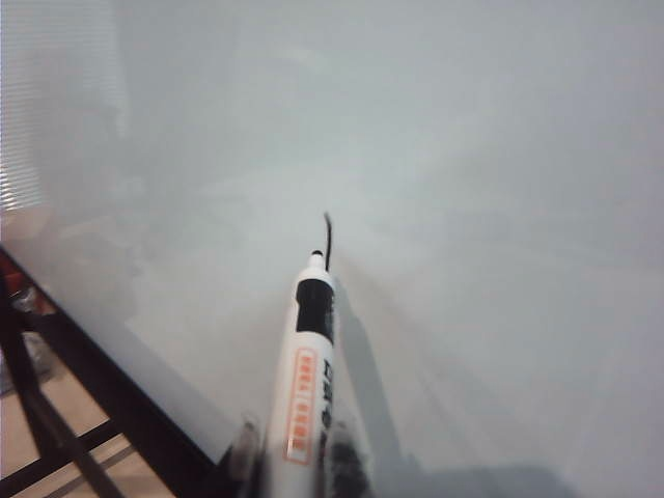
Depth to point (x=642, y=249), please. Roughly is fine. Reply in plain English.
Looking through the camera, point (x=642, y=249) is about 0.13m away.
Give me the range from the camera to point (x=568, y=382). Roughly is fine. Reply in plain English.
In camera coordinates, point (x=568, y=382) has a depth of 0.15m.
how far is point (x=416, y=371) from point (x=642, y=249) in real life
Roughly is fine. Reply in plain English.
distance from point (x=642, y=249) to point (x=416, y=371) is roughly 0.10m
